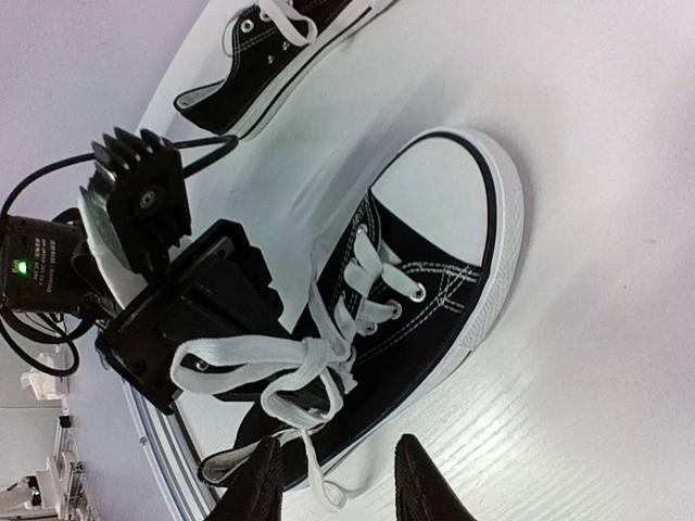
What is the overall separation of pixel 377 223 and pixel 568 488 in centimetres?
16.3

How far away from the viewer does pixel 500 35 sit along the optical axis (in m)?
0.184

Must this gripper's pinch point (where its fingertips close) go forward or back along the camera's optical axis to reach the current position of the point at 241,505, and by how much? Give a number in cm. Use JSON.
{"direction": "back", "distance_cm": 3.2}

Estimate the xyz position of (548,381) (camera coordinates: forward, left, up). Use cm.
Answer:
(15.2, -9.9, -5.7)

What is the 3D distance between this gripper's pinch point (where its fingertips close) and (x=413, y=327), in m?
0.083

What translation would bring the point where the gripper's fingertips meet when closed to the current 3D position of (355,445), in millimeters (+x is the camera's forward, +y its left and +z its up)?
(115, -7, -61)

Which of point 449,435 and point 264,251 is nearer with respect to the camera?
point 449,435

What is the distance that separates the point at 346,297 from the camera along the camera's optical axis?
176 millimetres

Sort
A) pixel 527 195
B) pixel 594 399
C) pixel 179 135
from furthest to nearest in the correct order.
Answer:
pixel 179 135
pixel 527 195
pixel 594 399

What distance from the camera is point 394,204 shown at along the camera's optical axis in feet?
0.560

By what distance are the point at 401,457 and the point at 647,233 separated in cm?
14.7

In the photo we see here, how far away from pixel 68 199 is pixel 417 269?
69.2 centimetres

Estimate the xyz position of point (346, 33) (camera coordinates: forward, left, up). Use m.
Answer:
(0.253, -0.006, 0.176)

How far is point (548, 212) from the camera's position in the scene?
16.2cm

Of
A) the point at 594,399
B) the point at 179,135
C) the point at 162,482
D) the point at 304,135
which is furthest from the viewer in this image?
the point at 179,135

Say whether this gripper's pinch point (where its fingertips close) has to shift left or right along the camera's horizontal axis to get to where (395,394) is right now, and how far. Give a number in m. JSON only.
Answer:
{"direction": "right", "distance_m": 0.025}

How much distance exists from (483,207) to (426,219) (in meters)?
0.026

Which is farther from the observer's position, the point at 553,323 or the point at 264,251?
the point at 264,251

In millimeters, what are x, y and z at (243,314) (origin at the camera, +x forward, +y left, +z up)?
(160, 42, -24)

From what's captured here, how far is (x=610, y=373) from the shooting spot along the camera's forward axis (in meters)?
0.134

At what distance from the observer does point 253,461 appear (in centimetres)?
7.8

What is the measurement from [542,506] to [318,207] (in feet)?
0.749

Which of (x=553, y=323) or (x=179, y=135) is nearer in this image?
(x=553, y=323)

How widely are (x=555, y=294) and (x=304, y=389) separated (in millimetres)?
122

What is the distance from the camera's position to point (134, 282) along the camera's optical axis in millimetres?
161

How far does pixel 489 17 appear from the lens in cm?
18.8

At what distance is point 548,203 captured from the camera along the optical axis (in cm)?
16.2
